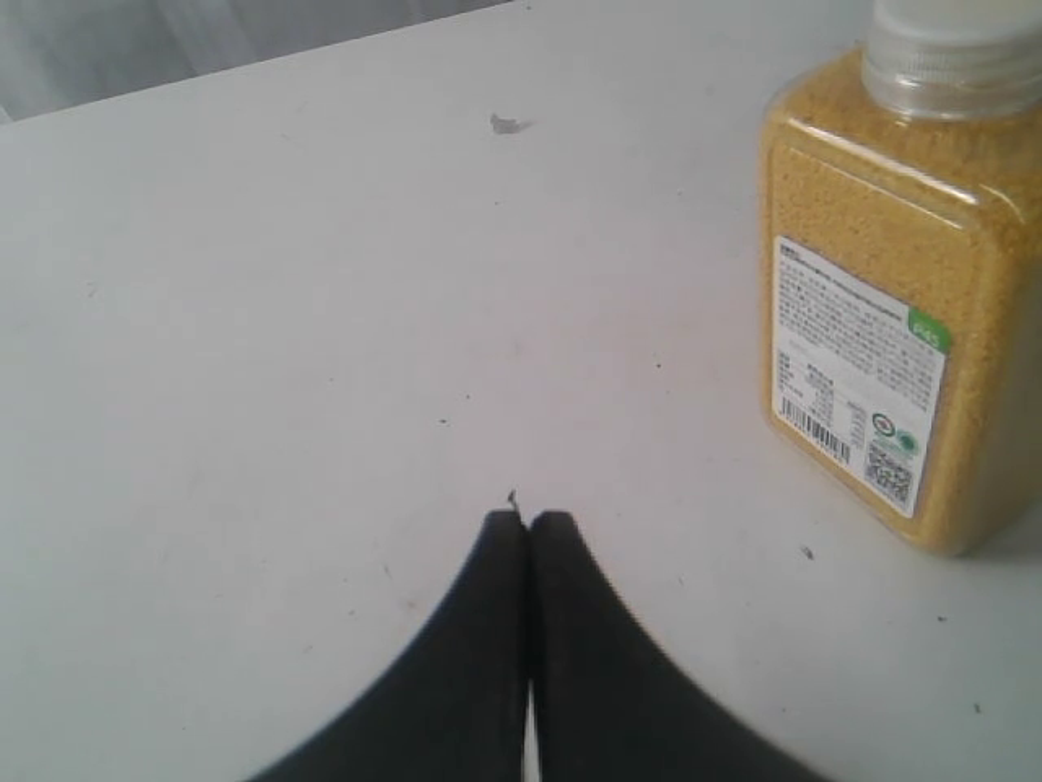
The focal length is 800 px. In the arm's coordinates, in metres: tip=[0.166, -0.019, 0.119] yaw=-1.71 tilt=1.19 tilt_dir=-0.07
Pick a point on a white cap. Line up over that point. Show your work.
White cap: at (954, 61)
Spot straight below the gripper: below the image
Error right in the image ≈ 0.090 m
Error up in the image ≈ 0.092 m
Image right, in the arm's axes = (cos(yaw), sin(yaw)) = (cos(-1.71), sin(-1.71)) = (-0.139, -0.990)
Image up, in the arm's axes = (-sin(yaw), cos(yaw)) = (0.990, -0.139)
Move = error right × image right + error up × image up = 0.090 × (-0.139, -0.990) + 0.092 × (0.990, -0.139) = (0.079, -0.102) m
Goal = tip + move = (0.166, -0.019) + (0.079, -0.102) = (0.245, -0.121) m
Length of the move = √(0.079² + (-0.102)²) = 0.129 m
Lined up before the move (within 0.02 m)? 0.129 ≥ 0.02, so no
